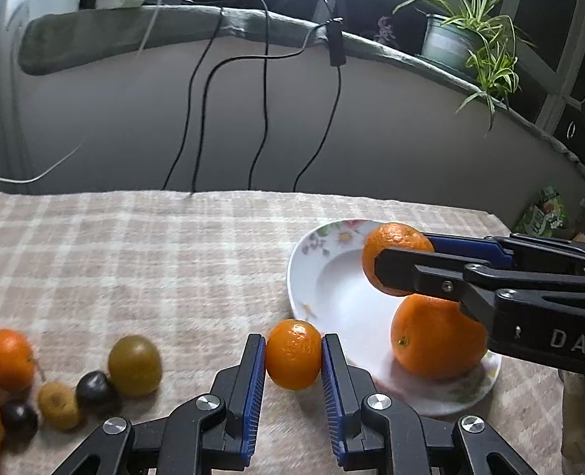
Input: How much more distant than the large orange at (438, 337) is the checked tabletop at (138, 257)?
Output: 6.8 centimetres.
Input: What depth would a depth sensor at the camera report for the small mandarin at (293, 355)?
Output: 10.8 centimetres.
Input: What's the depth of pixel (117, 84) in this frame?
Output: 33.3 centimetres.
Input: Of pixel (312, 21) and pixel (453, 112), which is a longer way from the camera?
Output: Pixel (453, 112).
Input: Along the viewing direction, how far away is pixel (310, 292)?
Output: 20.8 centimetres.
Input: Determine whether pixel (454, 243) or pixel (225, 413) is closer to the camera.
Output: Pixel (225, 413).
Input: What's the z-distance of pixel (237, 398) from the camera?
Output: 7.8 centimetres.
